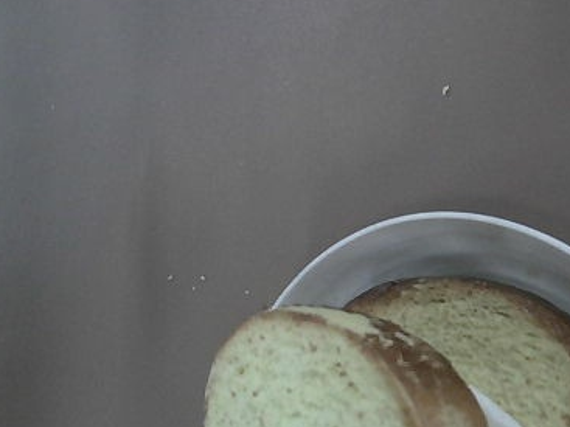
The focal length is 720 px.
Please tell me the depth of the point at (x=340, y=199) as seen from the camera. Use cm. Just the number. 30.1
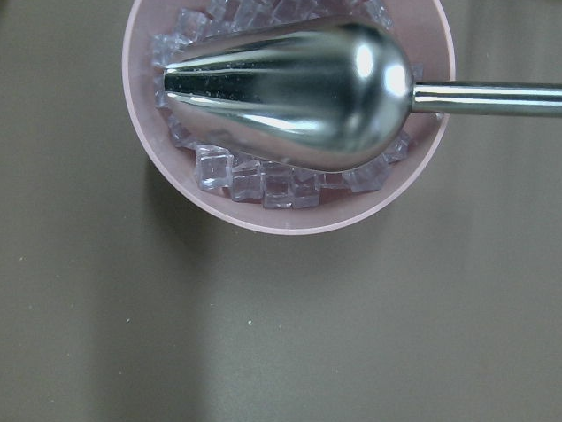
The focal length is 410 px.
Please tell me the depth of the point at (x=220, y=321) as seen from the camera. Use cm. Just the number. 34.1
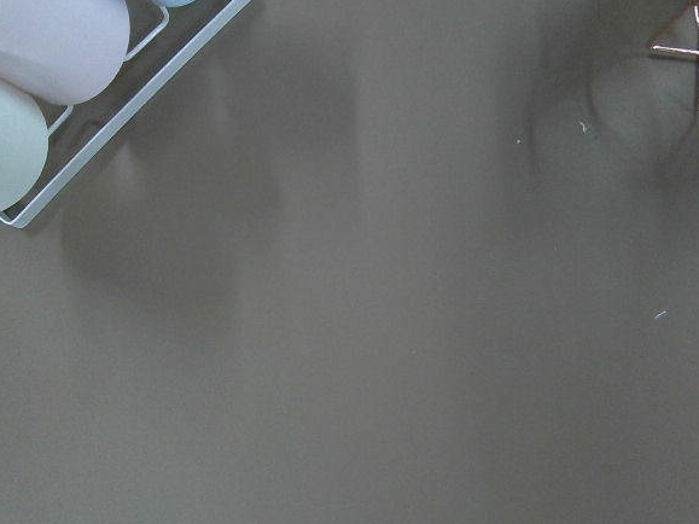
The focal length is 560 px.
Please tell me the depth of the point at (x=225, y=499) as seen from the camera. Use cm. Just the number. 35.2
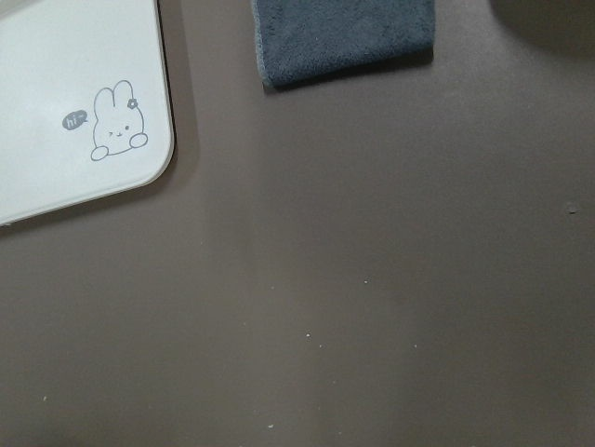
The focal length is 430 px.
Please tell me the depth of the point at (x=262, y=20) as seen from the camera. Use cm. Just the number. 32.2
